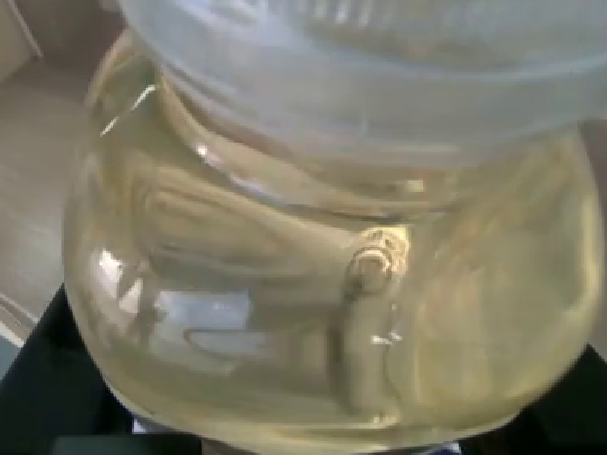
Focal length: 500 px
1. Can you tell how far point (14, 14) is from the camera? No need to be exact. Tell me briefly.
The camera is 66 cm from point (14, 14).
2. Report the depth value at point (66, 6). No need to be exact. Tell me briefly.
The camera is 72 cm from point (66, 6).
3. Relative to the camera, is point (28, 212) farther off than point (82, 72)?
no
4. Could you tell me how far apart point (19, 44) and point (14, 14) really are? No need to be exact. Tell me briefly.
Just about 4 cm.
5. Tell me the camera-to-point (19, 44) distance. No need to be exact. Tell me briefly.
Its depth is about 69 cm.
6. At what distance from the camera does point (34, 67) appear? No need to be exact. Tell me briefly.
About 72 cm.
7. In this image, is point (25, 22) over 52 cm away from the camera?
yes
